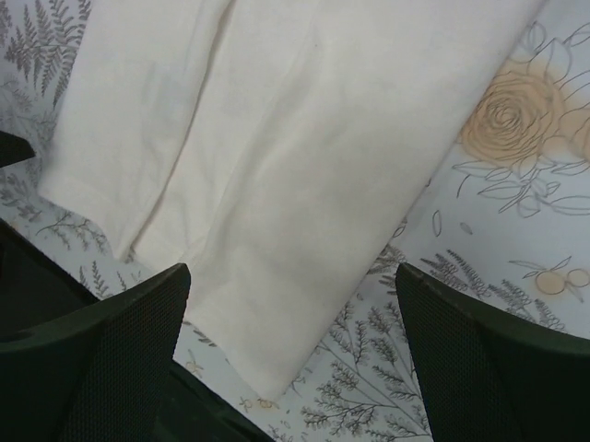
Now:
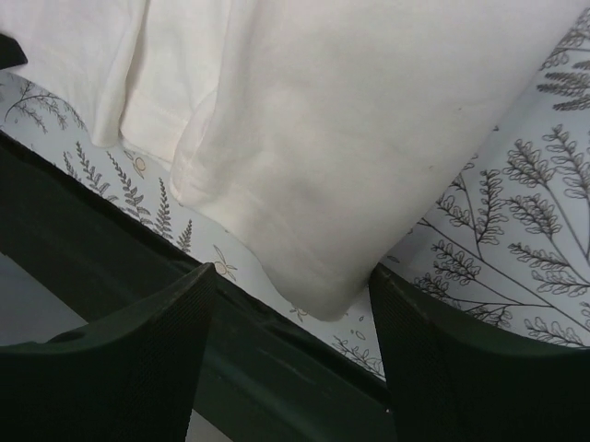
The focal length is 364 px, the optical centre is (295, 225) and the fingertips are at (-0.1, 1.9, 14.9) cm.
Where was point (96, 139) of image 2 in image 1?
[118, 254]
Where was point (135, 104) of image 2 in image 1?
[149, 235]
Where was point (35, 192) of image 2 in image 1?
[44, 292]
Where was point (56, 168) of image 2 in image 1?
[70, 276]
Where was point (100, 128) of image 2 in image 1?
[123, 246]
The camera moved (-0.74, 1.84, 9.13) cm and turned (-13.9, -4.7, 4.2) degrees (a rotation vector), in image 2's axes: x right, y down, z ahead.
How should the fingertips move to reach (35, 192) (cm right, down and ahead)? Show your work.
Same point in image 1: (44, 292)
Lens distortion: small
Without the rotation = (44, 292) rotated by (13.9, 4.7, -4.2) degrees = (92, 218)
Parallax in x = 92 - 35 = 57 px
Pixels from centre = 92 - 295 = -203 px
Depth = (focal length * move right - pixels from centre * move ahead) / parallax = (364 * (-0.74) - (-203) * 9.13) / 57 = (-269.36 - (-1853.39)) / 57 = 1584.03 / 57 = 27.8 cm
Right of the camera ~ -20.2 cm
Down from the camera ~ -2.5 cm
Offset = (right, down, depth) - fingertips = (-20.2, -2.5, 27.8) - (-0.1, 1.9, 14.9) = (-20.1, -4.4, 12.9) cm
Is that point where the fingertips would close? no
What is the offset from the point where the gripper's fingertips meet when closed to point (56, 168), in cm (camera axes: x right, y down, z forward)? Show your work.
Same point in image 1: (70, 276)
Lens distortion: small
Without the rotation = (70, 276) rotated by (13.9, 4.7, -4.2) degrees = (112, 201)
Parallax in x = 112 - 56 = 56 px
Pixels from centre = 112 - 295 = -183 px
Depth = (focal length * move right - pixels from centre * move ahead) / parallax = (364 * (-0.74) - (-183) * 9.13) / 56 = (-269.36 - (-1670.79)) / 56 = 1401.43 / 56 = 25.0 cm
Right of the camera ~ -16.6 cm
Down from the camera ~ -4.0 cm
Offset = (right, down, depth) - fingertips = (-16.6, -4.0, 25.0) - (-0.1, 1.9, 14.9) = (-16.5, -5.9, 10.1) cm
Is that point where the fingertips would close? no
